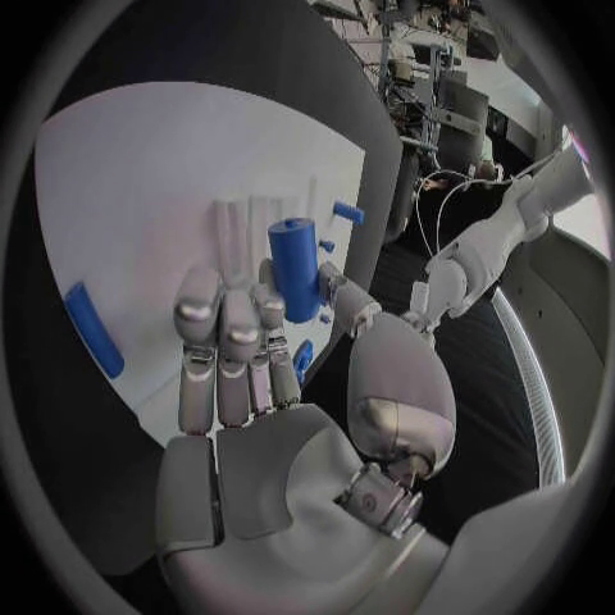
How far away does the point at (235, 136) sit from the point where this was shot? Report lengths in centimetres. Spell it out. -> nine centimetres
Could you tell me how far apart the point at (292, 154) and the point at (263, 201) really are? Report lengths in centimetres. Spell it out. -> five centimetres
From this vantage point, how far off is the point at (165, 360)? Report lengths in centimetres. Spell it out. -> eleven centimetres
